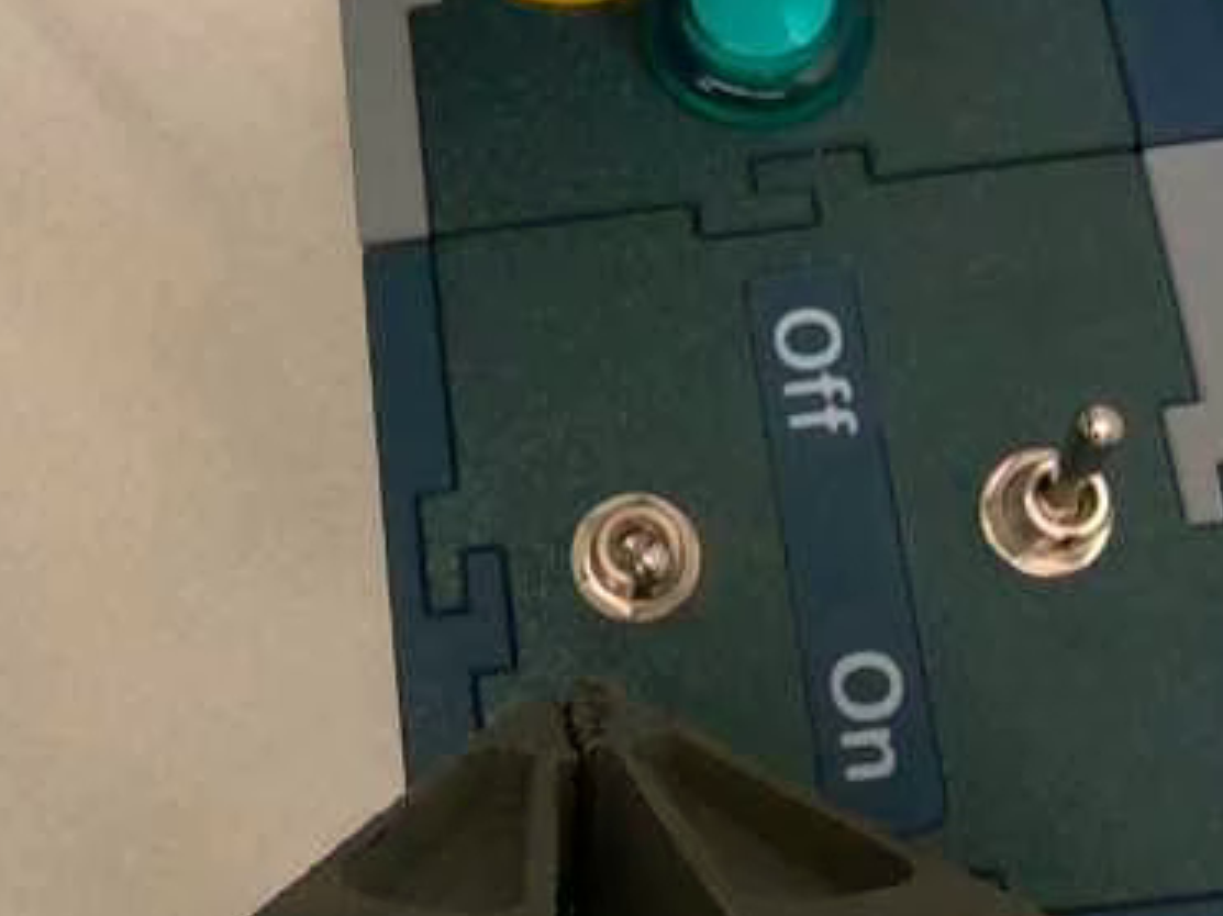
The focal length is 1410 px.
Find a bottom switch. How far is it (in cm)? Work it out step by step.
Pixel: (634, 561)
Opposite edges: (571, 556), (700, 556)
Size in the image = 700 - 571 = 129 px
Physical size ≈ 1.7 cm
Depth = focal length × physical size / size in the image = 1410 × 1.7 / 129 = 18.6 cm
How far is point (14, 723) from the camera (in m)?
0.28
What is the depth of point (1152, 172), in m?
0.20
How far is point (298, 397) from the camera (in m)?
0.29
